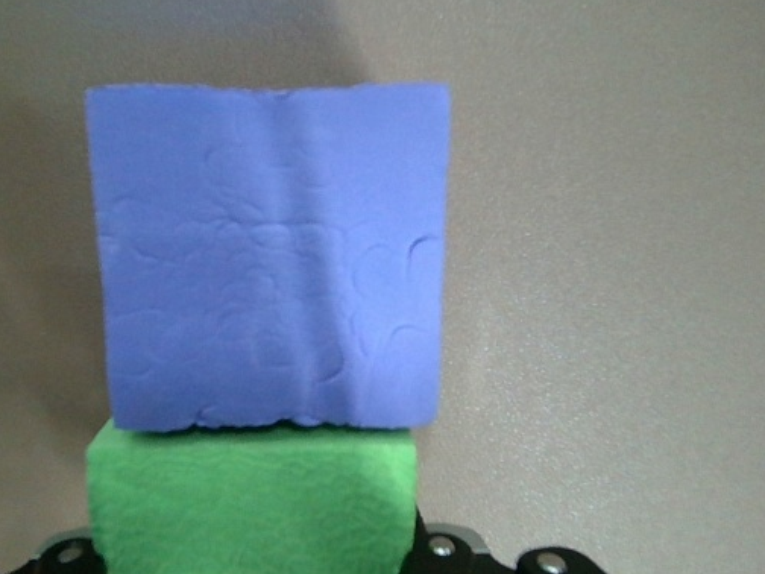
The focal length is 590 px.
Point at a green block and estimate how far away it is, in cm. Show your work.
Position in the image: (270, 532)
Endpoints: (93, 529), (412, 529)
Apparent span = 412 - 93 = 319 px
True span ≈ 5.7 cm
Distance = focal length × true span / apparent span = 590 × 5.7 / 319 = 10.5 cm
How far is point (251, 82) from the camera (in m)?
0.155
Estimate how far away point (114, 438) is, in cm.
10.6
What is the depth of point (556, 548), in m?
0.107
